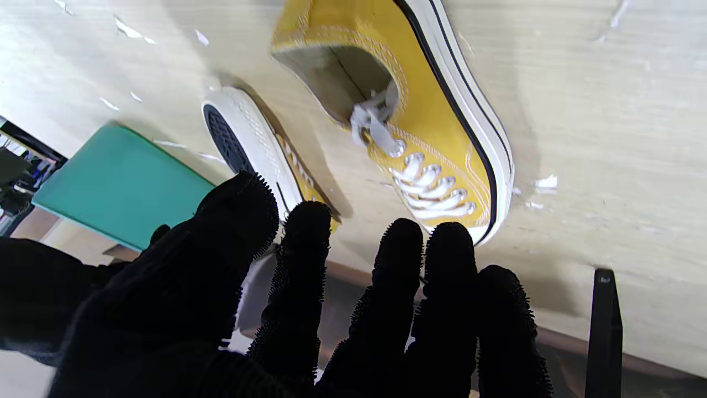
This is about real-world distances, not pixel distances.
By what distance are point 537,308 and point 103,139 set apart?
2.281ft

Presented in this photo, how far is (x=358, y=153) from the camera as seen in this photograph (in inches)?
11.60

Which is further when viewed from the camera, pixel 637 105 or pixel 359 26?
pixel 637 105

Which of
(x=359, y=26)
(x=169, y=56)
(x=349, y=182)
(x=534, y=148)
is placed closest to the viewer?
(x=359, y=26)

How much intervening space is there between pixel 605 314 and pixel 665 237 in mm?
88

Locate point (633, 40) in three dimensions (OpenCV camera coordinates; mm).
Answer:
(129, -76, 132)

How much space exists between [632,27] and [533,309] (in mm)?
460

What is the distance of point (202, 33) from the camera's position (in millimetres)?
228

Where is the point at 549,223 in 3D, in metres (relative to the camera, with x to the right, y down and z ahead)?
(0.186, 0.011, 0.273)

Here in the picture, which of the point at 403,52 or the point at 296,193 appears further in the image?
the point at 296,193

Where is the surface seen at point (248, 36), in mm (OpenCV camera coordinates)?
(-69, -125, 214)

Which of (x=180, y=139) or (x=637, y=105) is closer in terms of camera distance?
(x=637, y=105)

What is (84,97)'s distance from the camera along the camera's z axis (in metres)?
0.426

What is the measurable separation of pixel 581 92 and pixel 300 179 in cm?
23.9

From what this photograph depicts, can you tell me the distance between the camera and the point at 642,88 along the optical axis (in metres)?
0.148

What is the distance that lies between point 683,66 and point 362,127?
5.86 inches

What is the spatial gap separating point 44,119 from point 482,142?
0.835 metres

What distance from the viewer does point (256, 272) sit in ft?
2.413

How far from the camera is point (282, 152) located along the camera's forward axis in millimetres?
280

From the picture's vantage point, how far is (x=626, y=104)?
0.158 metres

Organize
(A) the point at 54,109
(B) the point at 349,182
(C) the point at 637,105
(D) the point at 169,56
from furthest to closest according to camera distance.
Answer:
1. (A) the point at 54,109
2. (B) the point at 349,182
3. (D) the point at 169,56
4. (C) the point at 637,105

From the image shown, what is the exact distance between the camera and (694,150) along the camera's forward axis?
0.165m

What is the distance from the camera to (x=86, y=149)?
41.8 cm
